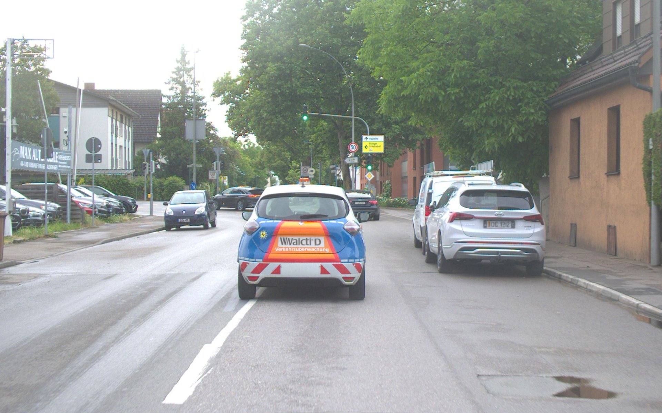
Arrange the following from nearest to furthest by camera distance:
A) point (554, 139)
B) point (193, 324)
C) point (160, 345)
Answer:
point (160, 345) → point (193, 324) → point (554, 139)

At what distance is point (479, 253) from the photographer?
821 inches

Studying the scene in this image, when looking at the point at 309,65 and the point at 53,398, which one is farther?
the point at 309,65

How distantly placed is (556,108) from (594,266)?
30.4 ft

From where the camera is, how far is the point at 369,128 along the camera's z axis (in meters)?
71.5

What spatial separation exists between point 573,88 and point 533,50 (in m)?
2.14

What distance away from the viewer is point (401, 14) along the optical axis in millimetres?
32718

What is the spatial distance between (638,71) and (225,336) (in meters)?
13.4

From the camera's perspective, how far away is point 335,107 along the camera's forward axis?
7248cm

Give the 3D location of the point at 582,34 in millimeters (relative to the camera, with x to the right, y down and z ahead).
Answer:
(6880, -4521, 32038)

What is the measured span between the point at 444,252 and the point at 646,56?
18.3 ft

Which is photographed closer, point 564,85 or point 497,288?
point 497,288

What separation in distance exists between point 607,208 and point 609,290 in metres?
9.28

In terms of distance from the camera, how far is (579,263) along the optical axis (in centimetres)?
2337

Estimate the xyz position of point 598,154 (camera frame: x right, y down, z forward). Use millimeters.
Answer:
(6339, -1130, 27762)

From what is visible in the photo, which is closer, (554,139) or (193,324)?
(193,324)

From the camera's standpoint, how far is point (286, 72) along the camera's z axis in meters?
71.0

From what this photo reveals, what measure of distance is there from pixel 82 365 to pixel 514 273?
12.9 metres

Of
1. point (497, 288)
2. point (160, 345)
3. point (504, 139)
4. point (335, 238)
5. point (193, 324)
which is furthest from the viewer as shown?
point (504, 139)

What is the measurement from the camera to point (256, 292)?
15.0 metres

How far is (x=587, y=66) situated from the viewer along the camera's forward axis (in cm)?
3216

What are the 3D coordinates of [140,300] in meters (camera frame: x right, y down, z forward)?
(-2.56, 1.33, 16.08)

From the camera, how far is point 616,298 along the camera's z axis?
56.9 ft
